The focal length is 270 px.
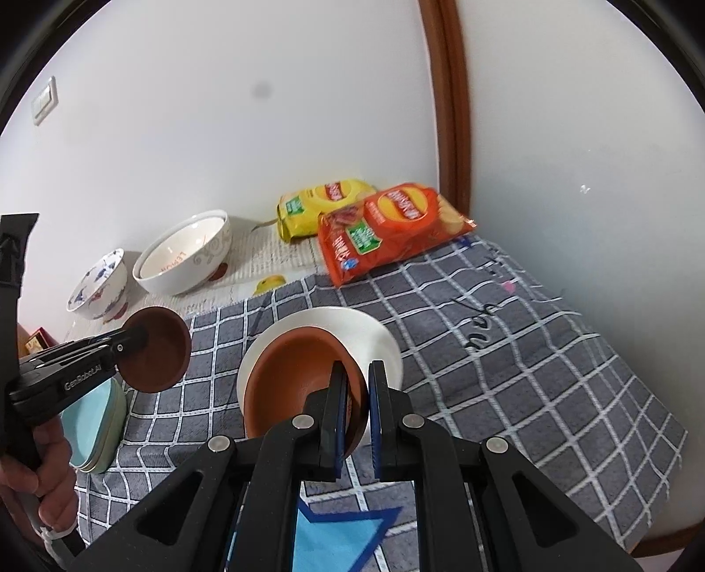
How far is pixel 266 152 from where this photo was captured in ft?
1.393

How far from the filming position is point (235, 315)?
12.30 inches

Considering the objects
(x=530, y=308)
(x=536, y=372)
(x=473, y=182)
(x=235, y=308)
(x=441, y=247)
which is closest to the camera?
(x=536, y=372)

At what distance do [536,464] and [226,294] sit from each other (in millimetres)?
398

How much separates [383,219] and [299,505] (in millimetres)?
314

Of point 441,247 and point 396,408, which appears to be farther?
point 441,247

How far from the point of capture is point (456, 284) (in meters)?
0.300

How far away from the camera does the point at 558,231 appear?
32.8 centimetres

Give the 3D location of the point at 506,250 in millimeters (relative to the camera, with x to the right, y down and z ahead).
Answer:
(291, -98, 470)

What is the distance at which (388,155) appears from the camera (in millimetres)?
490

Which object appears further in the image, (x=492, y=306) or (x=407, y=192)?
(x=407, y=192)

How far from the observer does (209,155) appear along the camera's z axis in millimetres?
391

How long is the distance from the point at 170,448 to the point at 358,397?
0.232 m

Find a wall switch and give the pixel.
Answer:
(43, 100)

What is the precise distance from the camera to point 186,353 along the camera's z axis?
0.576ft

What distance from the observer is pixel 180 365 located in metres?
0.173

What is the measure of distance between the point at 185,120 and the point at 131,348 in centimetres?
42.3

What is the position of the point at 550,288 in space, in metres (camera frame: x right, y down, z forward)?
(0.329, -0.020, 0.381)
